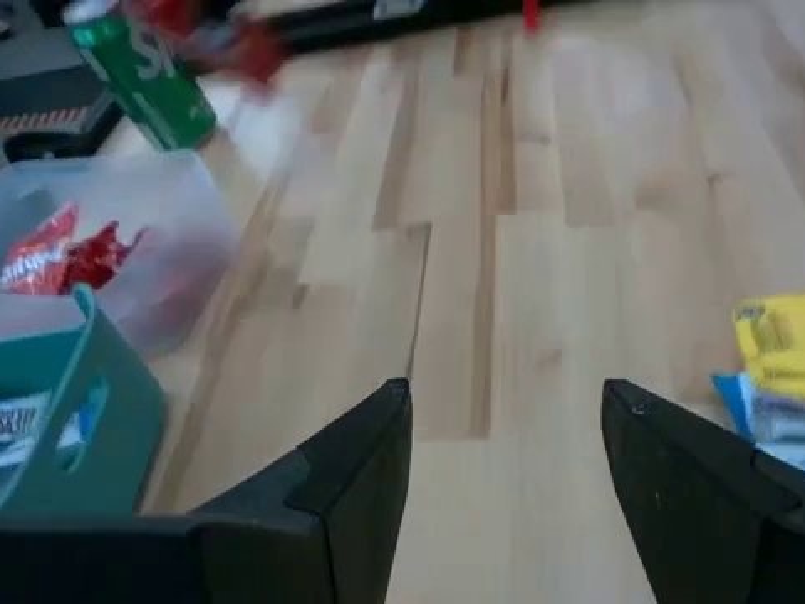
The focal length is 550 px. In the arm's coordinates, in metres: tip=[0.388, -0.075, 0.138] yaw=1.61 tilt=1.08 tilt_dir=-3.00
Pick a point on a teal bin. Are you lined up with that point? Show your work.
Teal bin: pixel (76, 363)
Spot straight below the gripper: (553, 588)
Gap right in the picture ≈ -0.195 m
Gap up in the picture ≈ 0.079 m
Picture right, in the arm's axes = (cos(yaw), sin(yaw)) = (cos(1.61), sin(1.61)) = (-0.039, 0.999)
Picture up, in the arm's axes = (-sin(yaw), cos(yaw)) = (-0.999, -0.039)
Move = gap right · picture right + gap up · picture up = -0.195 · (-0.039, 0.999) + 0.079 · (-0.999, -0.039) = (-0.071, -0.198) m
Target = tip + move = (0.388, -0.075) + (-0.071, -0.198) = (0.317, -0.273) m
Length of the move = √((-0.071)² + (-0.198)²) = 0.210 m
Lined up (within 0.02 m)? 0.210 ≥ 0.02, so no
